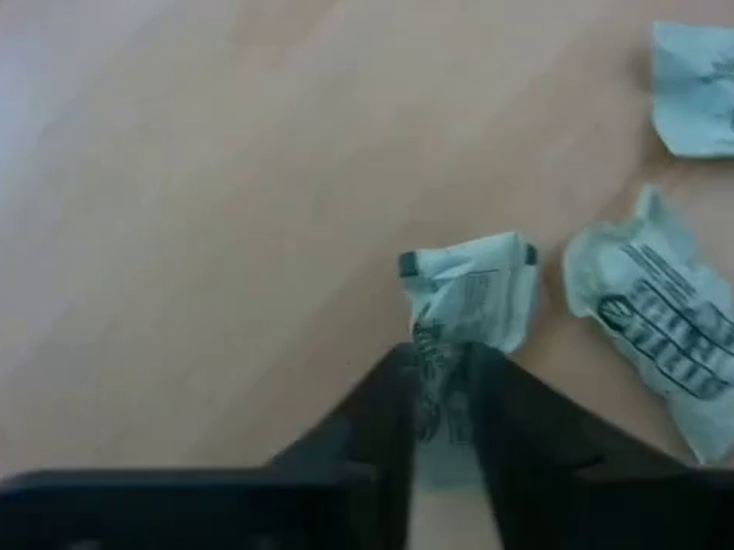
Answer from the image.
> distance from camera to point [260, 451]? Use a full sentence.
The distance between the lens and point [260, 451] is 11.2 cm.
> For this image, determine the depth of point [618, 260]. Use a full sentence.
In camera coordinates, point [618, 260] has a depth of 9.5 cm.
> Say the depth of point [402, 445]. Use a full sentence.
Along the camera's viewing axis, point [402, 445] is 6.8 cm out.
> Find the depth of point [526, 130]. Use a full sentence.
The z-distance from the camera to point [526, 130] is 10.0 cm.
